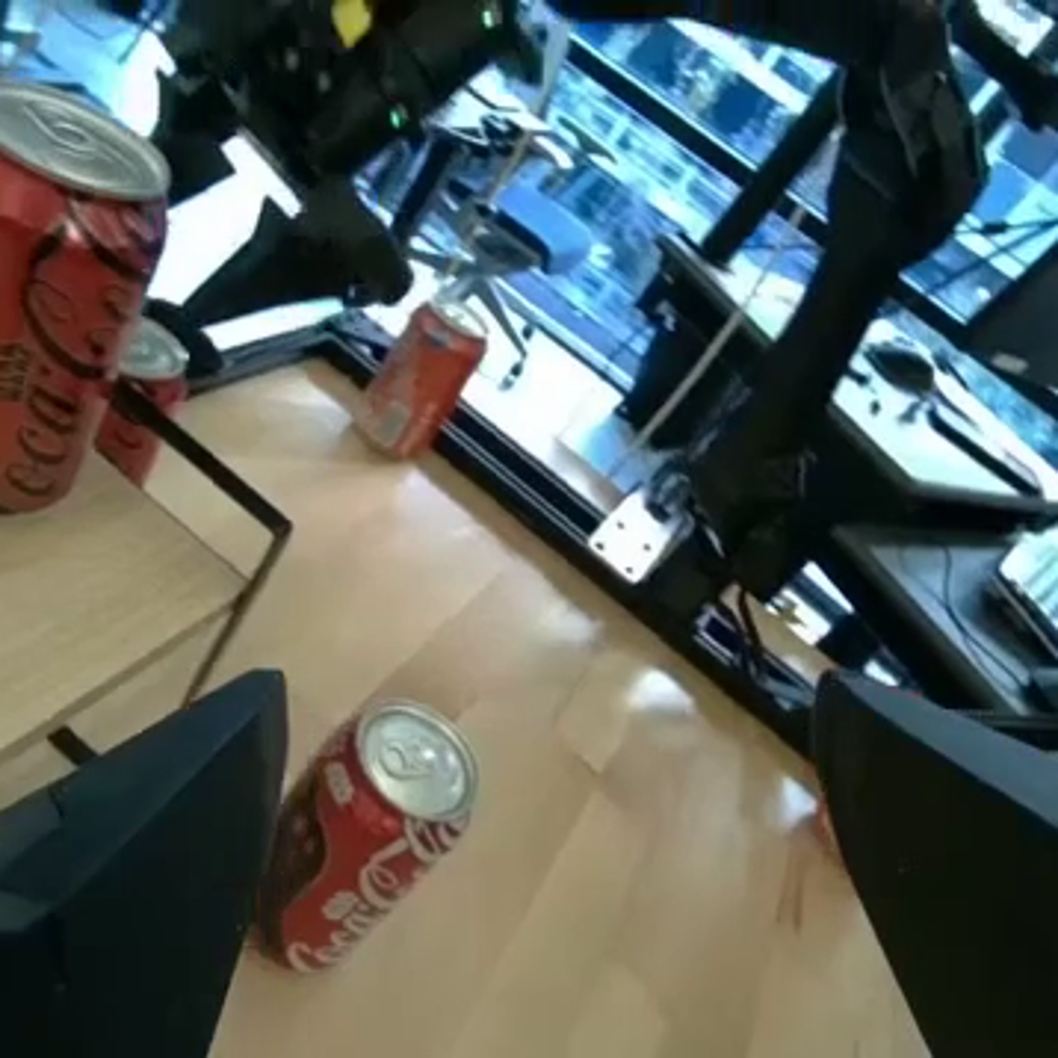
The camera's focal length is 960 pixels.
Carrying the red canned beverage located at [379, 799] to the can located at [39, 223] means a horizontal move to the left in the frame.
For the can located at [39, 223] versus the red canned beverage located at [379, 799] in the camera frame, the vertical direction is up.
